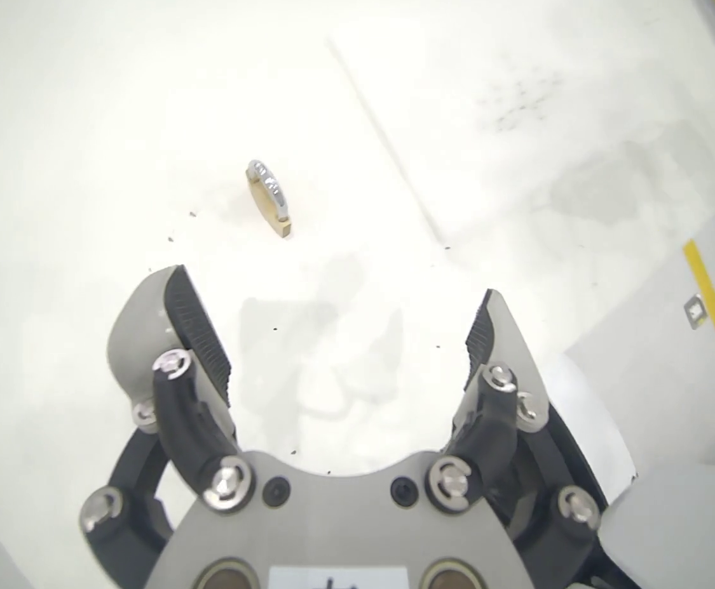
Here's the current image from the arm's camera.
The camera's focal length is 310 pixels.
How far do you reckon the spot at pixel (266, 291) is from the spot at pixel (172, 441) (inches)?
6 inches
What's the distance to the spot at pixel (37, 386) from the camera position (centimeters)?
18 centimeters
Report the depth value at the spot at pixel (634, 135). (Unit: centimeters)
32 centimeters
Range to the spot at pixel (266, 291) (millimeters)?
221 millimeters
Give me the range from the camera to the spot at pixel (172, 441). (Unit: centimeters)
7 centimeters
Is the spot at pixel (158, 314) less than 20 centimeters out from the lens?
Yep
